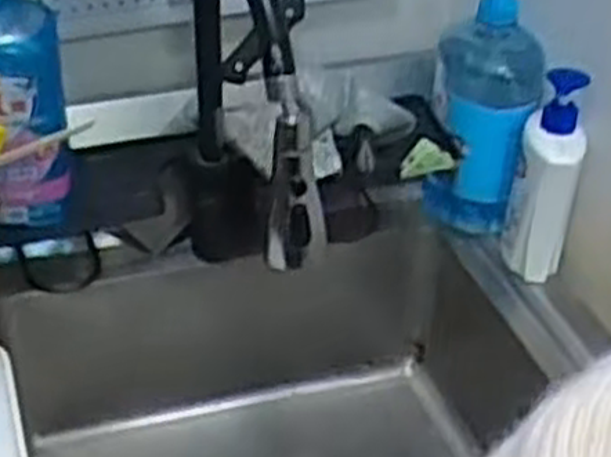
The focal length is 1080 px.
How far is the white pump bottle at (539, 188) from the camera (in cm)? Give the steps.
Edge pixels: (570, 68), (525, 282)
True span ≈ 19.5 cm
Apparent span = sqrt((570 - 525)^2 + (282 - 68)^2) = 219 px
Depth = focal length * true span / apparent span = 1080 * 19.5 / 219 = 96.2 cm
